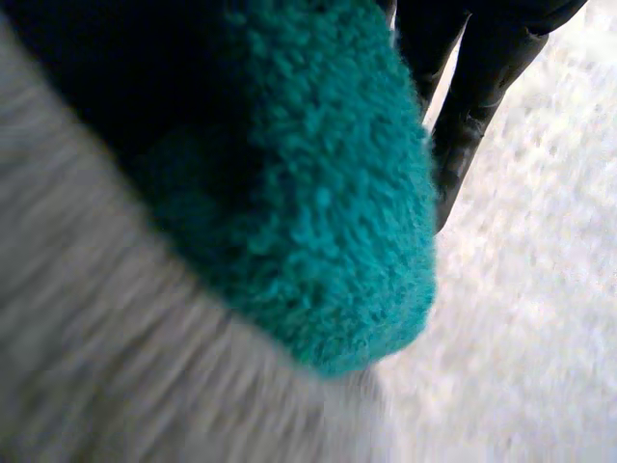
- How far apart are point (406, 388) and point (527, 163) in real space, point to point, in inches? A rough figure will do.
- 14 inches.
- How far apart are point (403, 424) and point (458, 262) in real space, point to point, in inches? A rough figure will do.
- 8 inches.
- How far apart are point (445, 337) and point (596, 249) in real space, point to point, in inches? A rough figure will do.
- 10 inches.
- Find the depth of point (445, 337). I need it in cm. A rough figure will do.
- 48 centimetres.
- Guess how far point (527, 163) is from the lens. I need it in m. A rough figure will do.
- 0.52 metres.
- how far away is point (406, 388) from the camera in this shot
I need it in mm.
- 462 millimetres.
